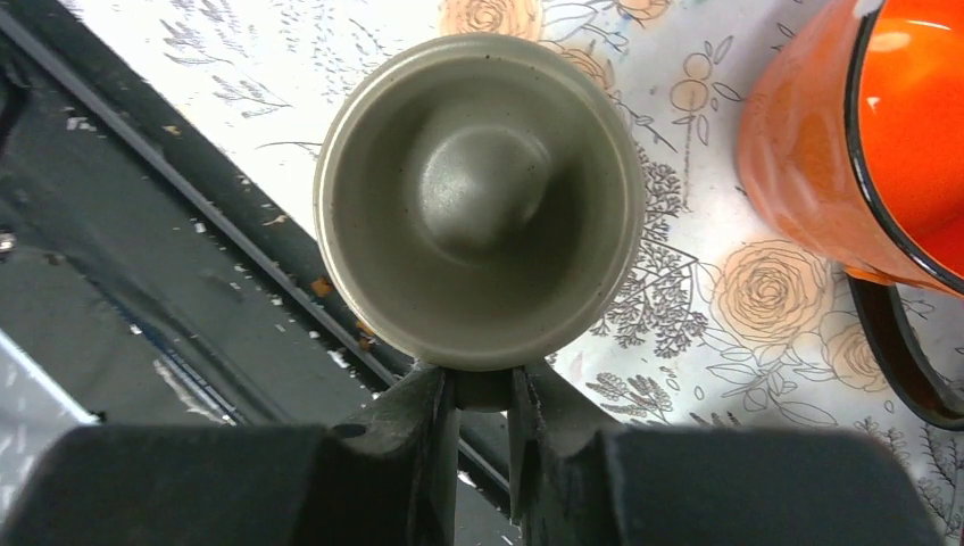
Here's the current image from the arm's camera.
- is the grey cup at column 480, row 188 thinner than 4.7 inches across
(yes/no)
= yes
